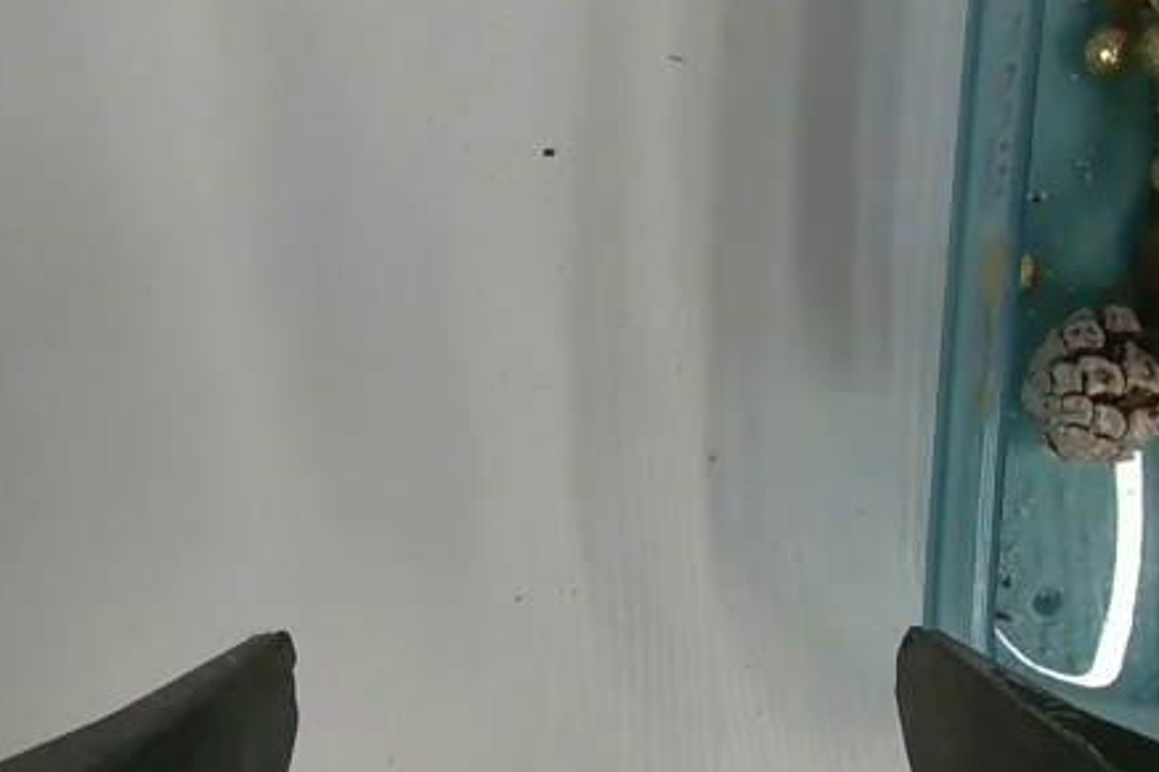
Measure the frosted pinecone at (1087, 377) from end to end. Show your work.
True span ≈ 3.9 cm
Edges: (1056, 327), (1136, 455)
Apparent span = sqrt((1136 - 1056)^2 + (455 - 327)^2) = 151 px
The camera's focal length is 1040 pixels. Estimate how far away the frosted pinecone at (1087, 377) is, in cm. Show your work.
Distance = focal length * true span / apparent span = 1040 * 3.9 / 151 = 26.9 cm
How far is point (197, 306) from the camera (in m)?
0.297
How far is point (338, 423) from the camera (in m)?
0.301
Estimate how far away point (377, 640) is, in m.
0.310
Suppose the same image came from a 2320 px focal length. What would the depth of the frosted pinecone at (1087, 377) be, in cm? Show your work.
Distance = focal length * true span / apparent span = 2320 * 3.9 / 151 = 59.9 cm
